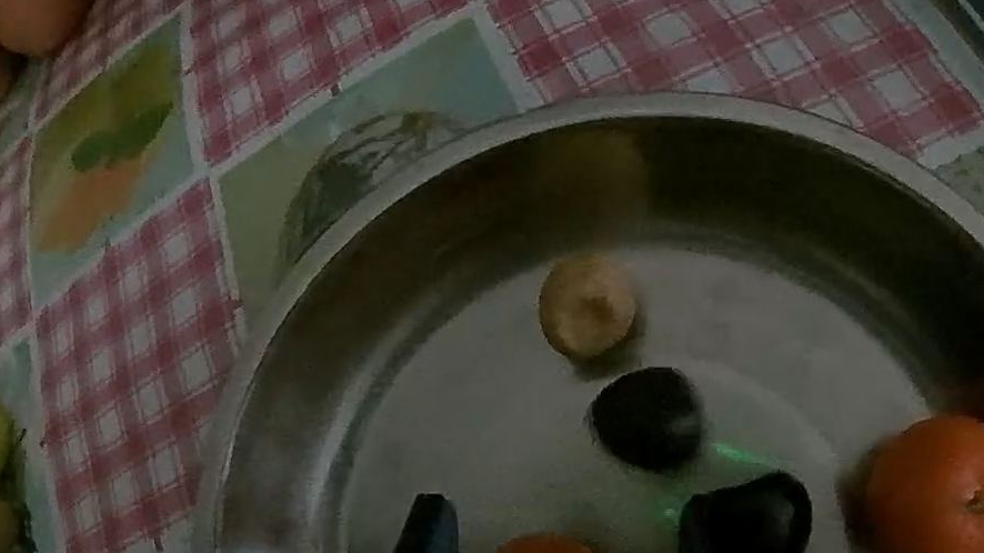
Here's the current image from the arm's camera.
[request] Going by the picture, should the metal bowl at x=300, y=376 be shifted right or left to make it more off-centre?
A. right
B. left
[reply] B
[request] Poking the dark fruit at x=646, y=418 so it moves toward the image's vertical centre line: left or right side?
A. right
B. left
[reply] A
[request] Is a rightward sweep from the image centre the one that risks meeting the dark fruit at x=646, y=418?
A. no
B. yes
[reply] B
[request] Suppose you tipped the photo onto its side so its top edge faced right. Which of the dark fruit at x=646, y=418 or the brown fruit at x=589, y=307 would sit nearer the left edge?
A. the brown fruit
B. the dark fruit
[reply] B
